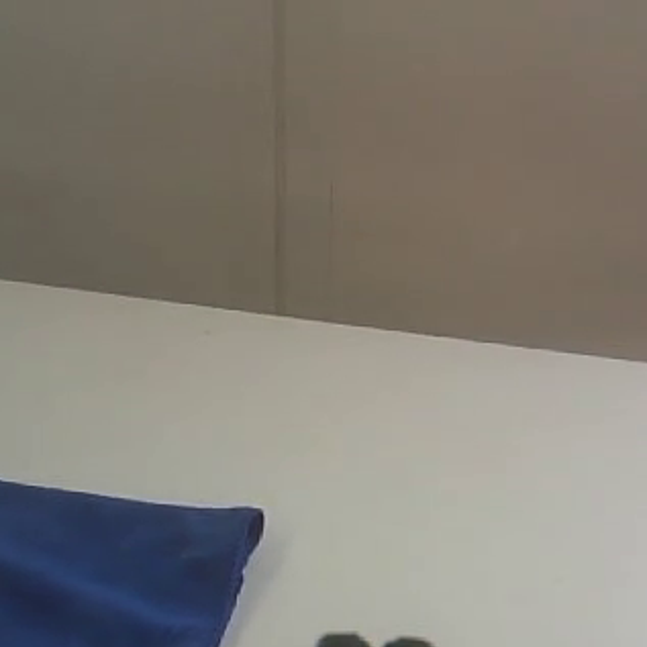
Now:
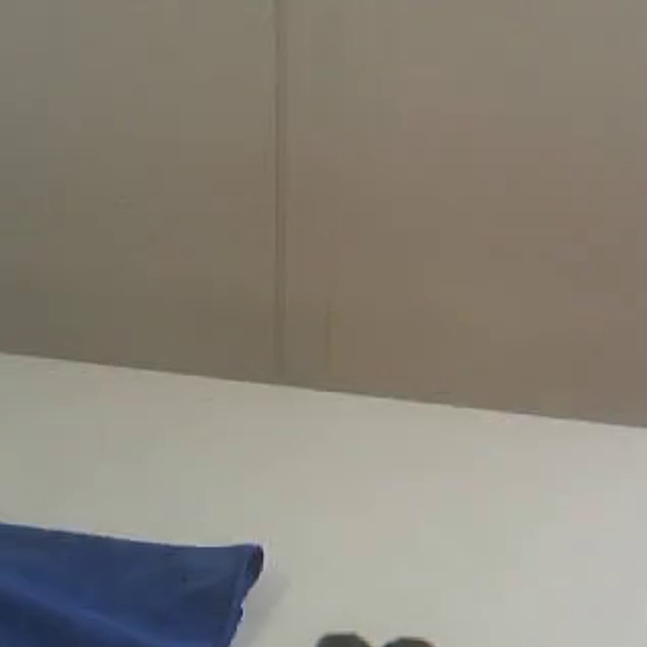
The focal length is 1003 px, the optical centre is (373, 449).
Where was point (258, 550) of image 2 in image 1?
[258, 513]
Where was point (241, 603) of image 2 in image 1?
[242, 570]
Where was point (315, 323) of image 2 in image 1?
[316, 230]
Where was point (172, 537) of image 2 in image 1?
[170, 494]
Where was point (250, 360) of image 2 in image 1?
[249, 267]
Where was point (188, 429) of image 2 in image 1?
[185, 367]
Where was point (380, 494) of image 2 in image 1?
[382, 442]
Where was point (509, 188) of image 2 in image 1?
[520, 87]
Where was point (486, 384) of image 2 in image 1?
[494, 293]
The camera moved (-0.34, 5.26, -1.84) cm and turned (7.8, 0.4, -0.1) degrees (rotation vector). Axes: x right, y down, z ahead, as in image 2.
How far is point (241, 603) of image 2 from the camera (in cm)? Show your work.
In image 1: (242, 570)
Lens distortion: small
Without the rotation = (242, 570) rotated by (-7.8, -0.4, 0.1) degrees = (231, 712)
Shift in y = 712 - 603 = 109 px
Pixels from centre = 712 - 449 = 263 px
Depth = (focal length × move down - pixels from centre × move ahead) / shift = (1003 × 5.26 - 263 × (-1.84)) / 109 = (5275.78 - (-483.92)) / 109 = 5759.7 / 109 = 52.8 cm
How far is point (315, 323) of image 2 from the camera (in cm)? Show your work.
In image 1: (316, 230)
Lens distortion: small
Without the rotation = (316, 230) rotated by (-7.8, -0.4, 0.1) degrees = (310, 370)
Shift in y = 370 - 323 = 47 px
Pixels from centre = 370 - 449 = -79 px
Depth = (focal length × move down - pixels from centre × move ahead) / shift = (1003 × 5.26 - (-79) × (-1.84)) / 47 = (5275.78 - 145.36) / 47 = 5130.42 / 47 = 109.2 cm
